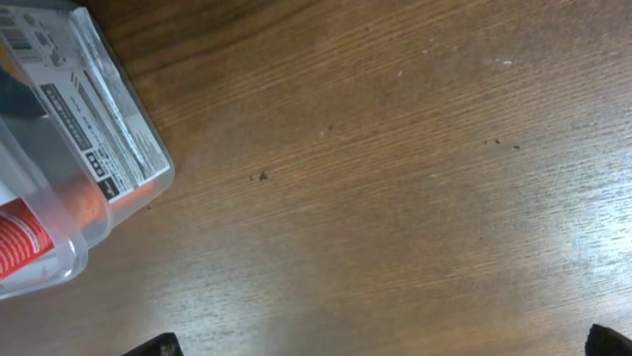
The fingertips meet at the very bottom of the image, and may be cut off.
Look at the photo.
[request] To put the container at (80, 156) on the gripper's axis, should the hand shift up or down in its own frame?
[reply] up
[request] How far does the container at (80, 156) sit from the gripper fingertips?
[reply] around 17.0 cm
